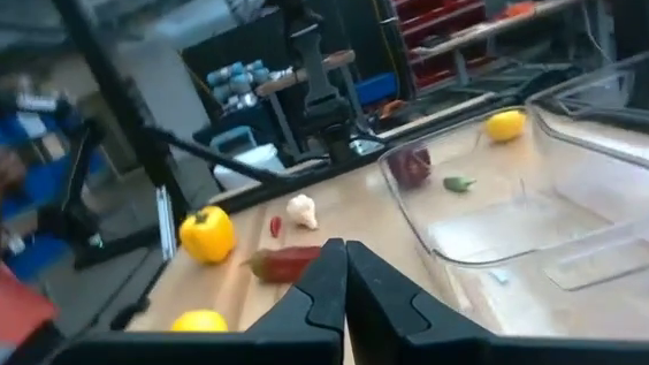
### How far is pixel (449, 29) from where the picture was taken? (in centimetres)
377.6

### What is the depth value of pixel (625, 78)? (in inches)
17.5

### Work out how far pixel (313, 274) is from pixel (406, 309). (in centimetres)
2.2

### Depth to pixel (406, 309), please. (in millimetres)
67

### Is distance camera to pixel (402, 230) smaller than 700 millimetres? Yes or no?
Yes

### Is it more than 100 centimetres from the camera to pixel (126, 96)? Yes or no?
No

